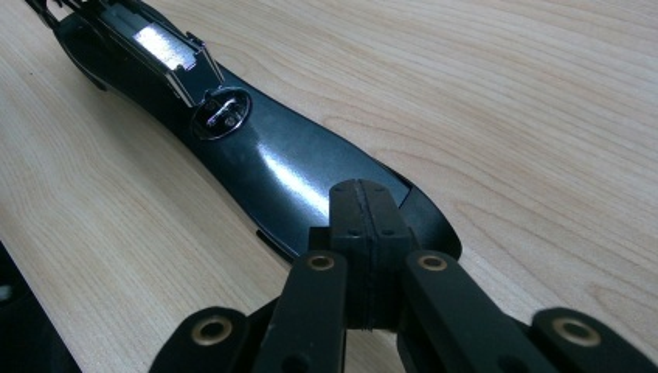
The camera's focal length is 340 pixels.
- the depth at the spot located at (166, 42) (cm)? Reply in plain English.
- By my estimate, the spot located at (166, 42) is 12.8 centimetres from the camera.
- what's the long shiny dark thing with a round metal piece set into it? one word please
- stapler
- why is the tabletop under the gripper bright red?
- it isn't, it's pale wood grain
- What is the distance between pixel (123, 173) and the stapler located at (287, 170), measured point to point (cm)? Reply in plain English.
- The distance of pixel (123, 173) from the stapler located at (287, 170) is about 8.5 centimetres.
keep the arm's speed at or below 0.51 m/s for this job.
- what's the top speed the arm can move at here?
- the arm can move at up to 0.51 m/s.
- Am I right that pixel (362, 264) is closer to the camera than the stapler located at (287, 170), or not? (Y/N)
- Y
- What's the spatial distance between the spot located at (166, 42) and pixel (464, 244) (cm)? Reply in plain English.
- A straight line from the spot located at (166, 42) to pixel (464, 244) would be 13.4 centimetres long.
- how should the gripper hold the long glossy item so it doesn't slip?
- grip firmly across its sides
